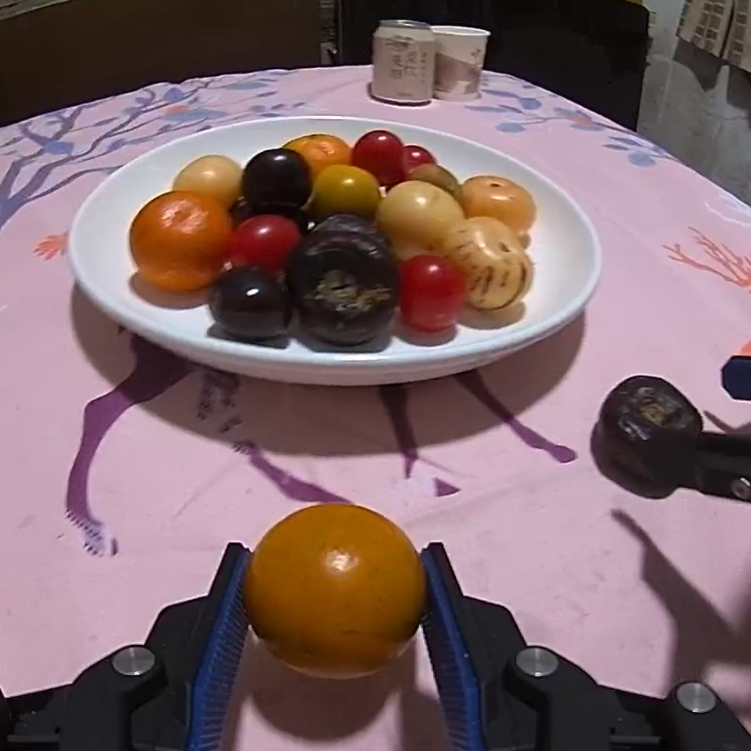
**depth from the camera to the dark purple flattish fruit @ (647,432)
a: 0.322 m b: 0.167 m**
b

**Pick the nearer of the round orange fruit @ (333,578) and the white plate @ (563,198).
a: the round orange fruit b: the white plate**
a

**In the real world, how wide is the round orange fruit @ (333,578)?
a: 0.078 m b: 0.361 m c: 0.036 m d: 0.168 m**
c

